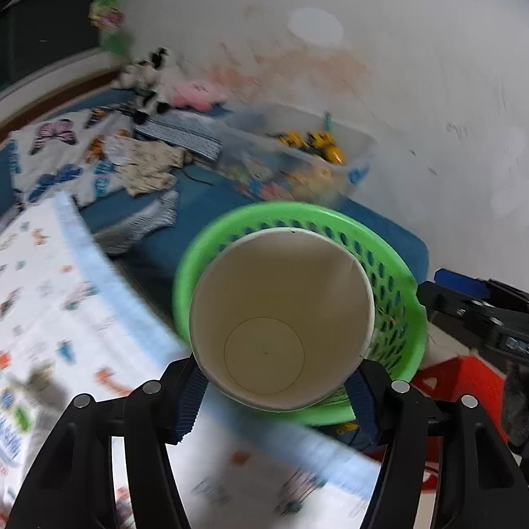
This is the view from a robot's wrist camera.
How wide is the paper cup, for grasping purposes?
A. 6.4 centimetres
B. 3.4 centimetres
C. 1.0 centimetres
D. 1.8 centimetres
A
